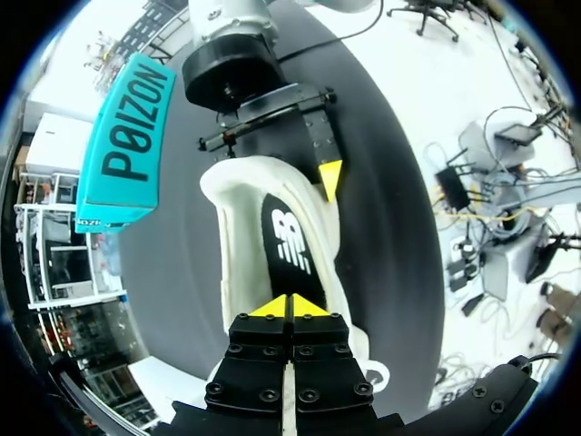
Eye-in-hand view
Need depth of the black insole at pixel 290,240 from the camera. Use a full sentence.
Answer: The camera sees the black insole at pixel 290,240 at a depth of 6.6 inches.
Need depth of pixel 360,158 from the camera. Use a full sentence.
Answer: The camera sees pixel 360,158 at a depth of 7.2 inches.
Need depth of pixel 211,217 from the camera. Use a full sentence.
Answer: The camera sees pixel 211,217 at a depth of 9.8 inches.
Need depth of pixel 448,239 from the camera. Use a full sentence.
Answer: The camera sees pixel 448,239 at a depth of 25.0 inches.
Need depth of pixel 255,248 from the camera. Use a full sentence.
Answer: The camera sees pixel 255,248 at a depth of 6.8 inches.
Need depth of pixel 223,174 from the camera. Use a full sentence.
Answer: The camera sees pixel 223,174 at a depth of 4.1 inches.
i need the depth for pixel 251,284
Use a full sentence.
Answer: Pixel 251,284 appears at a camera distance of 6.1 inches.
